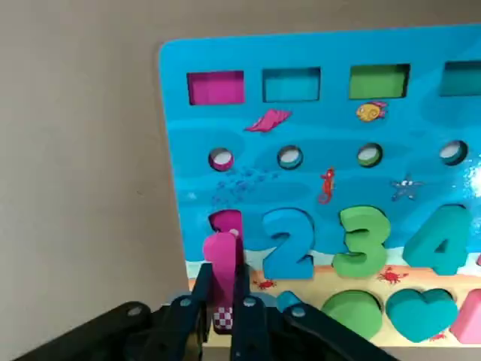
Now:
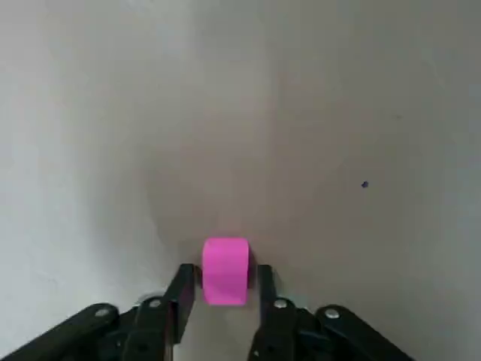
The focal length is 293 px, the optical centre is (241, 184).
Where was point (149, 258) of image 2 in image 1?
out of view
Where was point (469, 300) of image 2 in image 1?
out of view
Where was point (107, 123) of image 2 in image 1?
out of view
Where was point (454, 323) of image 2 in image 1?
out of view
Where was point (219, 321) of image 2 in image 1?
out of view
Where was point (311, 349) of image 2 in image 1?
on the gripper
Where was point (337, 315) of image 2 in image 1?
on the gripper
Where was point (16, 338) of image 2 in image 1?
out of view
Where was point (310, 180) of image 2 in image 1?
out of view
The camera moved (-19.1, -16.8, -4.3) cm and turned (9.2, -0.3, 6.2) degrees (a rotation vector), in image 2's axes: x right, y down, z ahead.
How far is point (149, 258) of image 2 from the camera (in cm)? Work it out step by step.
Match in image 1: out of view, so can't triangulate
Estimated depth ≈ 16.2 cm
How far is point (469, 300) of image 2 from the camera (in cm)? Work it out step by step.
Match in image 1: out of view, so can't triangulate
Estimated depth ≈ 16.4 cm
